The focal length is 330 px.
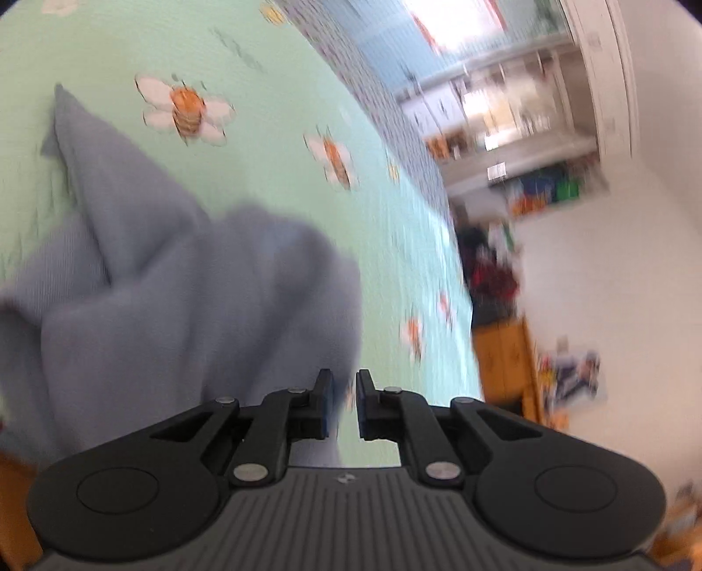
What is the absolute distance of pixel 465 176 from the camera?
269.1 centimetres

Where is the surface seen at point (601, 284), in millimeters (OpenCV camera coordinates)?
(1828, -91, 1820)

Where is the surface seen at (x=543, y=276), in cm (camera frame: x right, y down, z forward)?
(148.5, -15.5, 213.8)

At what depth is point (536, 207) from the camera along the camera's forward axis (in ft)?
8.096

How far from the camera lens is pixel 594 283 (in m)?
1.856

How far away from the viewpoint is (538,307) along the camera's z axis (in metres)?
2.054

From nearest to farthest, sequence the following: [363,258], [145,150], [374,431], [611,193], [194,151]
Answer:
[374,431] < [145,150] < [194,151] < [363,258] < [611,193]

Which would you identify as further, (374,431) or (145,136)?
(145,136)

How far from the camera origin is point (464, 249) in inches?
81.50

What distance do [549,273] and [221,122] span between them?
243.5 cm

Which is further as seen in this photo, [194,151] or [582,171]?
[582,171]

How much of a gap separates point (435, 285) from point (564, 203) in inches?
88.31

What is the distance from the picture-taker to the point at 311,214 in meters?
0.505

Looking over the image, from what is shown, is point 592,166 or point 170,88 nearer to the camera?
point 170,88

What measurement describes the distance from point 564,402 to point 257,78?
2177mm

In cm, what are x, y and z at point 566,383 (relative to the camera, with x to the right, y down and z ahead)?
(139.7, 54.6, 168.5)

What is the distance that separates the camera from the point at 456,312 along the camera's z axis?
1115mm

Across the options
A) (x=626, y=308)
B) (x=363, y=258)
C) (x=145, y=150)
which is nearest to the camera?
(x=145, y=150)

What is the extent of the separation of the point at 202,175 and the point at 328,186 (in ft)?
0.943

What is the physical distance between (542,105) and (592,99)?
64.3cm

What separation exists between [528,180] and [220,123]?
3.011 m

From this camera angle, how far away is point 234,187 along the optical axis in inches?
14.67

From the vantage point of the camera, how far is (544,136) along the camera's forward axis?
248.6 cm
